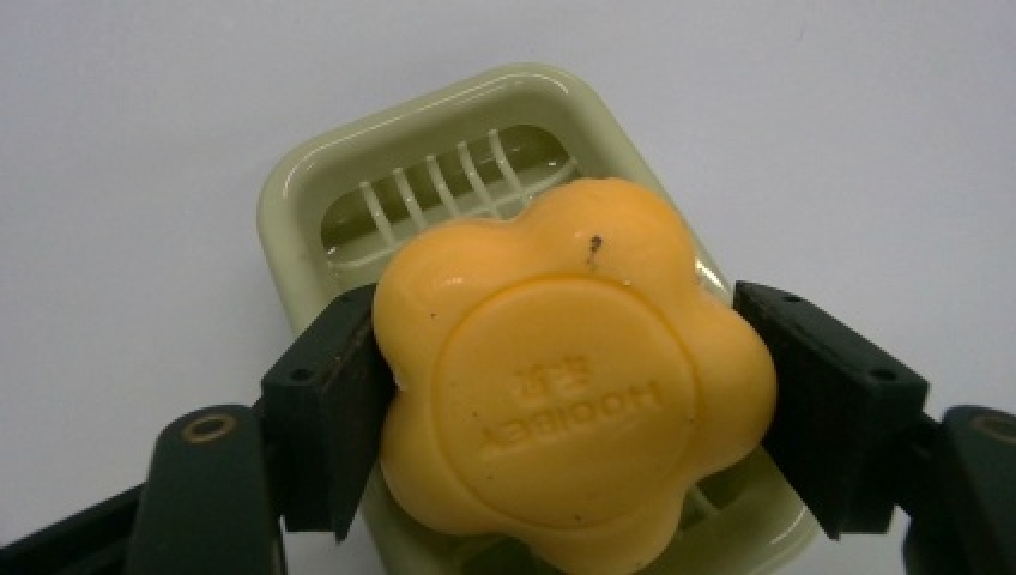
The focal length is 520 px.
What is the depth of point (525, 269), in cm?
6.9
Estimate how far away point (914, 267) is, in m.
0.147
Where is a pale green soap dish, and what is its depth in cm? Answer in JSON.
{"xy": [454, 156], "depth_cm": 13.2}
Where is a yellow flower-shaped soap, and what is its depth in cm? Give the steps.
Pixel: (588, 379)
Opposite edges: (448, 223), (662, 546)
Apparent size = √((662 − 448)² + (546 − 223)²) = 387 px
Physical size ≈ 5.6 cm
Distance = focal length × physical size ÷ apparent size = 520 × 5.6 ÷ 387 = 7.5 cm
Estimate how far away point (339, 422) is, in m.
0.069
